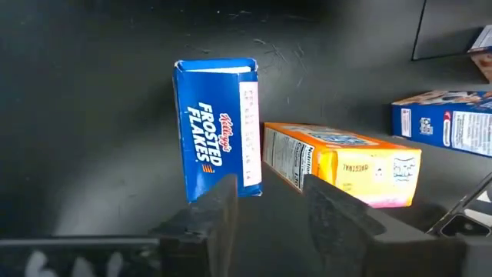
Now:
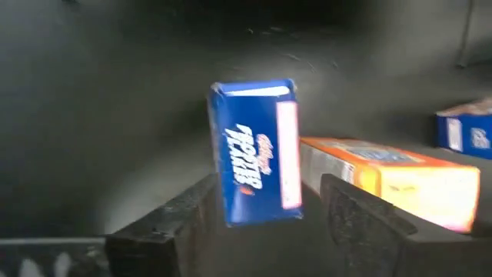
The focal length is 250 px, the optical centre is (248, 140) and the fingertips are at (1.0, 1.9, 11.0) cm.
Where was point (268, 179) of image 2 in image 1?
[228, 156]
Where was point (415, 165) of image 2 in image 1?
[369, 147]
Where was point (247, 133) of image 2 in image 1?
[208, 111]
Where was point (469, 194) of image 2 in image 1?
[413, 172]
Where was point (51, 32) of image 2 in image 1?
out of view
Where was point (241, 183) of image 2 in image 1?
[202, 161]
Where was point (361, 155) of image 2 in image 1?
[321, 138]
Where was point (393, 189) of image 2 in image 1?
[348, 168]
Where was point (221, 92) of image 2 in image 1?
[181, 68]
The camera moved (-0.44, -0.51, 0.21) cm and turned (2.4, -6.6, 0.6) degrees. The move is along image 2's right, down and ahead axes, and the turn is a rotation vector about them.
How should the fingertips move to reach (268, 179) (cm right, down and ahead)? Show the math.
Same point in image 1: (228, 156)
Lens distortion: small
Without the rotation = (228, 156) rotated by (-2.4, 6.6, -0.6) degrees = (257, 167)
Disparity in y = 167 − 179 = -12 px
Pixels from centre = 167 − 140 = 27 px
Depth = (focal length × move down − pixels from centre × move ahead) / disparity = (250 × (-0.51) − 27 × 0.21) / (-12) = (-127.5 − 5.67) / (-12) = -133.17 / (-12) = 11.1 cm
Right of the camera = (x − centre x) × depth / focal length = (268 − 248) × 11.1 / 250 = 0.9 cm
Down from the camera = (y − centre y) × depth / focal length = (179 − 140) × 11.1 / 250 = 1.7 cm
Offset = (right, down, depth) − fingertips = (0.9, 1.7, 11.1) − (1.0, 1.9, 11.0) = (-0.1, -0.2, 0.1) cm
Between the fingers? yes
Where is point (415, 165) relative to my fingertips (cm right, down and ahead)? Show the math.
Same point in image 1: (369, 147)
Lens distortion: small
Without the rotation = (369, 147) rotated by (-2.4, 6.6, -0.6) degrees = (407, 157)
Disparity in x = 407 − 415 = -8 px, too small to triangulate
Depth by eye ≈ 14.8 cm
Right of the camera = (x − centre x) × depth / focal length = (415 − 248) × 14.8 / 250 = 9.9 cm
Down from the camera = (y − centre y) × depth / focal length = (165 − 140) × 14.8 / 250 = 1.5 cm
Offset = (right, down, depth) − fingertips = (9.9, 1.5, 14.8) − (1.0, 1.9, 11.0) = (8.9, -0.4, 3.8) cm
Between the fingers? no
